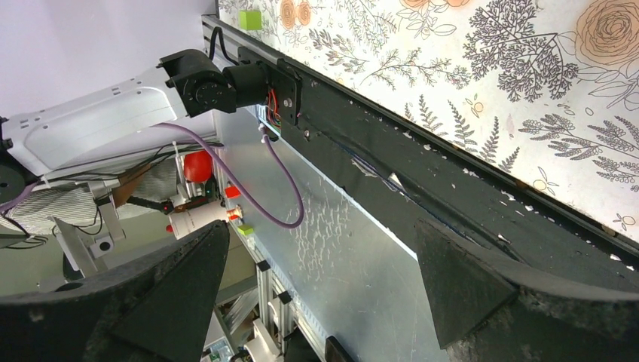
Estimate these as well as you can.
**Nearer to camera: the spot at pixel (96,126), or the spot at pixel (357,302)?**
The spot at pixel (96,126).

**Find the depth of the spot at pixel (435,318). [centimetres]**
12.3 cm.

**How far into the scene is the spot at pixel (549,202), counting from the camera (centimetres)?**
23.2 cm.

**Could you estimate how far the spot at pixel (365,169) is from the camera (centimetres)?**
38.7 cm.

**Find the depth of the spot at pixel (611,196). [centimetres]**
20.1 cm.

